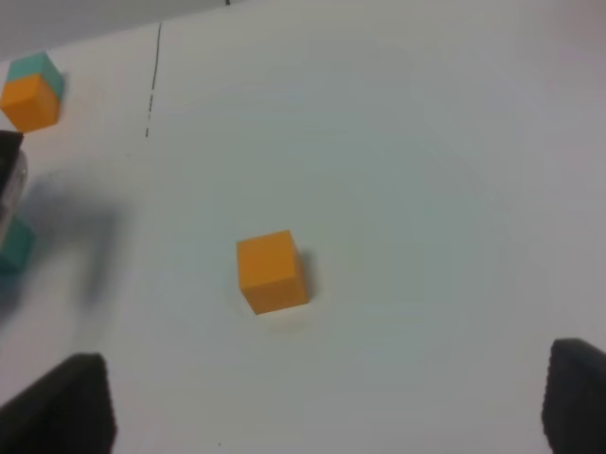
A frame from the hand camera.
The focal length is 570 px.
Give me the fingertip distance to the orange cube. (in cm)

I'd put it at 26.2 centimetres.

